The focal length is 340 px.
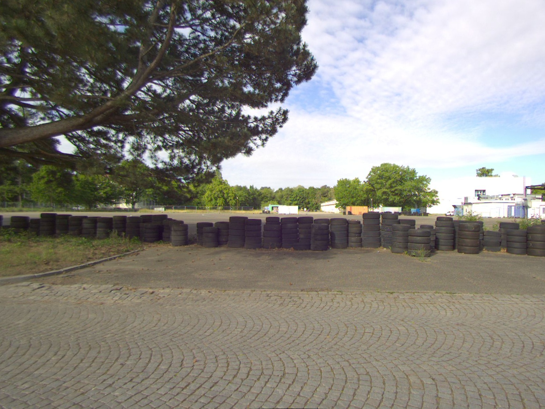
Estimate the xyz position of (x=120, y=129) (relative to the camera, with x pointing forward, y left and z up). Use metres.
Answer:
(15.55, 6.82, 3.23)

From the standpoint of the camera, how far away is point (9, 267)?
7.21 metres

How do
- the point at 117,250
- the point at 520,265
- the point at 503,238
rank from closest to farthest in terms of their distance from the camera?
the point at 520,265 → the point at 117,250 → the point at 503,238

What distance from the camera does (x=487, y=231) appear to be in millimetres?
12603

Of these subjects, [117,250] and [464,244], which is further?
[464,244]

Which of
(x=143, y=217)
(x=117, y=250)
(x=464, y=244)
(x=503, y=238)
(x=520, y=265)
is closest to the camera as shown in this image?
(x=520, y=265)

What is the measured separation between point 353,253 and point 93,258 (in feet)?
23.7

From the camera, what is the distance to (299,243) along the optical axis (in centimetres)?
1204

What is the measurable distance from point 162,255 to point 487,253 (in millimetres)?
10053

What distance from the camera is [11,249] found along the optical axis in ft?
27.9

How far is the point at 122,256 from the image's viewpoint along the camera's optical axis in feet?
30.7

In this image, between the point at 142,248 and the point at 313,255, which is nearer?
the point at 313,255

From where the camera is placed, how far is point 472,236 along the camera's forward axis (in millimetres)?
11344

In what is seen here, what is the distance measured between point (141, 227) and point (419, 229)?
11.1 meters

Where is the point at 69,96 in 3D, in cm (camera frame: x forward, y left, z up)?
(639, 373, 190)

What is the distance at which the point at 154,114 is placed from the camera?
395 inches

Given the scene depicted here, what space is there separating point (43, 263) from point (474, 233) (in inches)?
500

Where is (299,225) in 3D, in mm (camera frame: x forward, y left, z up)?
(12864, -1067, -795)

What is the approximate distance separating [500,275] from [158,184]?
13942mm

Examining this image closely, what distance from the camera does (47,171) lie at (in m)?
15.8

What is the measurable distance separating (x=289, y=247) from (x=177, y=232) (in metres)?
4.74

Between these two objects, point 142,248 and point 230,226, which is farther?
point 230,226

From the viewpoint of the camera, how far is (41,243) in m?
9.29
